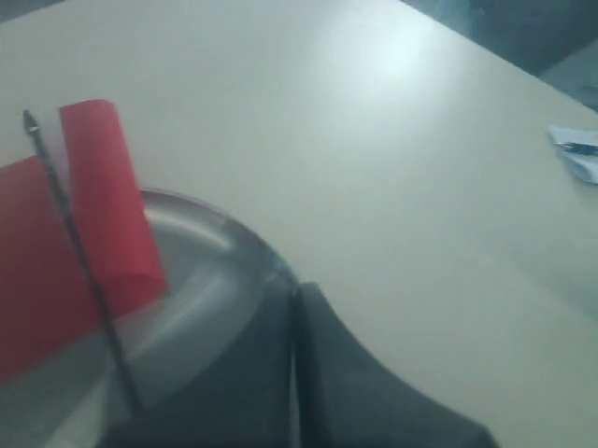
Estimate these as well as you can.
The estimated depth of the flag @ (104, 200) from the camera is 32 cm.
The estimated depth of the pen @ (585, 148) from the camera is 57 cm.
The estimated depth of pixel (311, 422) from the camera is 7 cm.
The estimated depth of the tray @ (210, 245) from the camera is 36 cm.
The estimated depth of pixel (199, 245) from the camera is 36 cm.
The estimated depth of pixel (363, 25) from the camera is 66 cm.
